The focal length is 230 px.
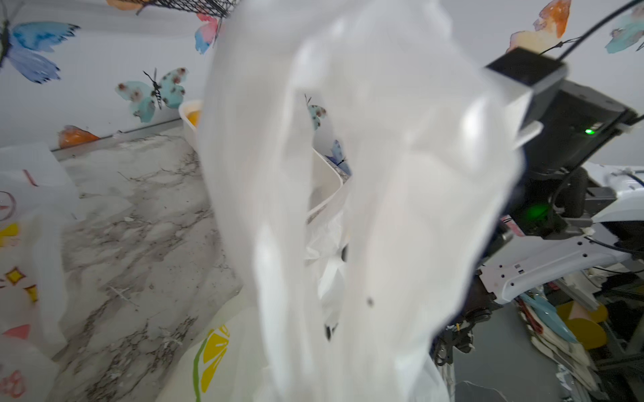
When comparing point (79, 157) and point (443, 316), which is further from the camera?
point (79, 157)

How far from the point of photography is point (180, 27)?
448 millimetres

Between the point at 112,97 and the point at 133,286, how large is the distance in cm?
33.5

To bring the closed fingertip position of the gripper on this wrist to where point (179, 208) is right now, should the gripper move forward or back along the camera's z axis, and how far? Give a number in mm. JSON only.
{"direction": "forward", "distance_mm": 311}

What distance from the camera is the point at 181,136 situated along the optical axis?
1.656ft

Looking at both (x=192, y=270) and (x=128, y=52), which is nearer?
(x=192, y=270)

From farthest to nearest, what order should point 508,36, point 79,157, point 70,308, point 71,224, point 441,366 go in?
point 508,36 > point 441,366 > point 79,157 > point 71,224 > point 70,308

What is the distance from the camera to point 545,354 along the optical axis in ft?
2.115

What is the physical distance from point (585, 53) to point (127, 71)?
0.909m

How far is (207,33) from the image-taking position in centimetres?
50.2

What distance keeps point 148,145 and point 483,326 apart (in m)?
0.893

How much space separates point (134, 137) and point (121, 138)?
0.069 feet

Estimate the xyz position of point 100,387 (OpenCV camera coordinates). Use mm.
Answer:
(-246, 187, 246)

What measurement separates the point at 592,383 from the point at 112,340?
3.776ft

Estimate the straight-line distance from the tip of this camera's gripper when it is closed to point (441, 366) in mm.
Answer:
515

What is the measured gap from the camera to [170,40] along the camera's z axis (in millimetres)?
446

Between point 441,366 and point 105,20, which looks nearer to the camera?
point 105,20

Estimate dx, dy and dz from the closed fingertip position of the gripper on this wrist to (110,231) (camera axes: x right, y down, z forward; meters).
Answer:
(-0.320, -0.013, 0.240)

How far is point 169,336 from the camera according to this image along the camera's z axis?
29.8cm

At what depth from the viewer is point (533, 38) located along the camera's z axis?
0.492 metres

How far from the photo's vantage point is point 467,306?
434mm

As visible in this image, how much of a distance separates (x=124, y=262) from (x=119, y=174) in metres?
0.161

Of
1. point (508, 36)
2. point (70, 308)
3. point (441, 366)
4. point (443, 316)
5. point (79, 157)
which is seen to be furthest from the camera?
point (508, 36)

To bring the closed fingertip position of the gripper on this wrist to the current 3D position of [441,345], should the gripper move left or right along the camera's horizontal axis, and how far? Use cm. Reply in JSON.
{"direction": "right", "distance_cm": 25.4}

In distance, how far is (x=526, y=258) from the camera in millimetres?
336

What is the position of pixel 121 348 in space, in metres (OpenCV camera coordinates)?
(-0.244, 0.161, 0.271)

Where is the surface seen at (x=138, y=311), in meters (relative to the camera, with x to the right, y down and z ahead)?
(-0.246, 0.132, 0.297)
